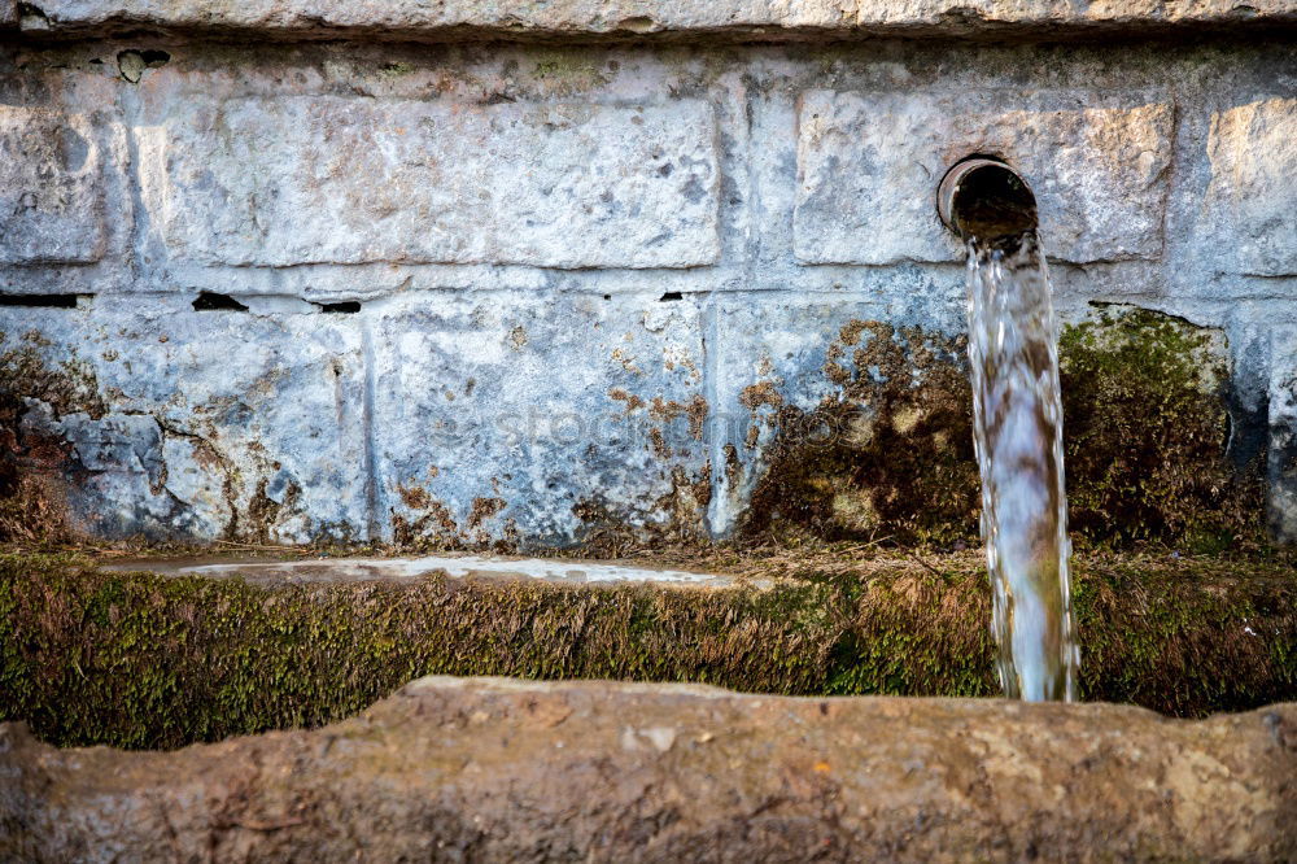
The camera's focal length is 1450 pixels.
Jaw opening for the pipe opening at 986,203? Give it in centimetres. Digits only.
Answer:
6.5
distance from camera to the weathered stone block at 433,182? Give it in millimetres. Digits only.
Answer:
925
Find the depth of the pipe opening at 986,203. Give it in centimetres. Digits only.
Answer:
90.0
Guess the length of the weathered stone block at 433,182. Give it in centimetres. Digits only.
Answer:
36.1
